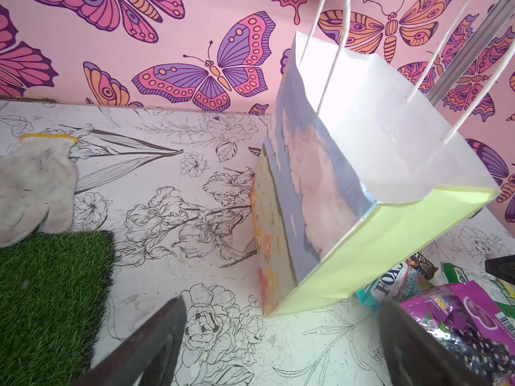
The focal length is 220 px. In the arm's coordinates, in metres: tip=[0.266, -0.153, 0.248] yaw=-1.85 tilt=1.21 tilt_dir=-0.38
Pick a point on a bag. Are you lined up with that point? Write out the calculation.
Bag: at (386, 253)
Where the gripper would land, going straight down: (234, 364)
Offset right in the image ≈ 0.097 m
Offset up in the image ≈ 0.056 m
Image right, in the arm's axes = (cos(yaw), sin(yaw)) = (cos(-1.85), sin(-1.85)) = (-0.276, -0.961)
Image up, in the arm's axes = (-sin(yaw), cos(yaw)) = (0.961, -0.276)
Move = offset right · image right + offset up · image up = 0.097 · (-0.276, -0.961) + 0.056 · (0.961, -0.276) = (0.027, -0.109) m
Target = tip + move = (0.266, -0.153) + (0.027, -0.109) = (0.293, -0.262) m
Distance to move = √(0.027² + (-0.109)²) = 0.112 m
Lined up (within 0.02 m)? 0.112 ≥ 0.02, so no
